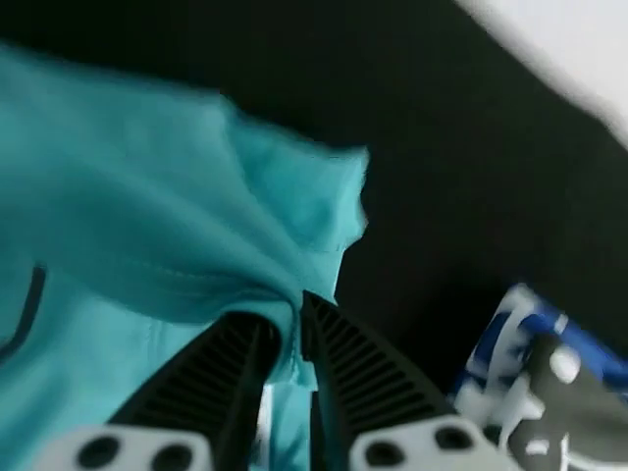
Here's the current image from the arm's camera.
Camera distance of the spot at pixel (243, 35) in millimetres? No need to be exact.
=> about 222 mm
Camera distance of the spot at pixel (485, 20) in millimetres? No need to be exact.
=> about 268 mm
Camera distance of the spot at pixel (347, 276) in millimetres? No need to be exact.
=> about 214 mm
Camera distance of the spot at pixel (453, 138) in millimetres? No need to be exact.
=> about 246 mm
